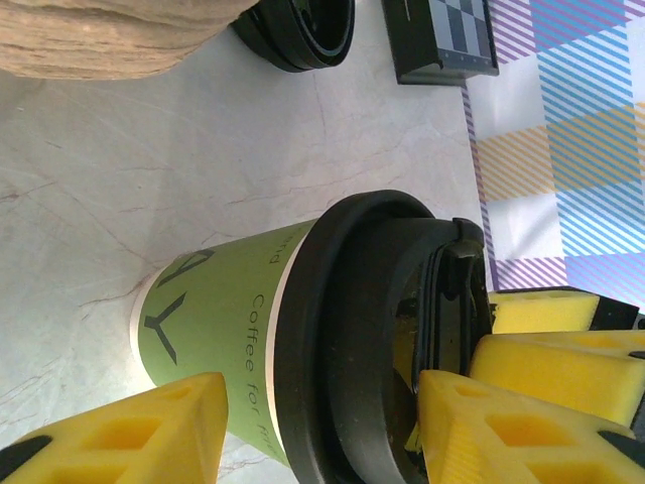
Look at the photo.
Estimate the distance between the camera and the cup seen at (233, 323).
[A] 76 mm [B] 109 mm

[B]

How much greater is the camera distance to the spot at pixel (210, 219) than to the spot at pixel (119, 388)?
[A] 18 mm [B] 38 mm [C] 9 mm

[B]

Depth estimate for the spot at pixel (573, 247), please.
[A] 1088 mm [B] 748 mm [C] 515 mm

[C]

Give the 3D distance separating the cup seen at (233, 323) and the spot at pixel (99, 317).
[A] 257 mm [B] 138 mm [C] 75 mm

[C]

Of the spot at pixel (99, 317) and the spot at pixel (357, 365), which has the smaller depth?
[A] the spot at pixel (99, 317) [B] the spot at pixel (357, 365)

[B]

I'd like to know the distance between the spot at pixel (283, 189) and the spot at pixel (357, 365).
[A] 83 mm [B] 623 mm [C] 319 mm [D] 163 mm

[D]

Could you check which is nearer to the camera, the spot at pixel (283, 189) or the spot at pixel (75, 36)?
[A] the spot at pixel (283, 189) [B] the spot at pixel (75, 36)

[B]

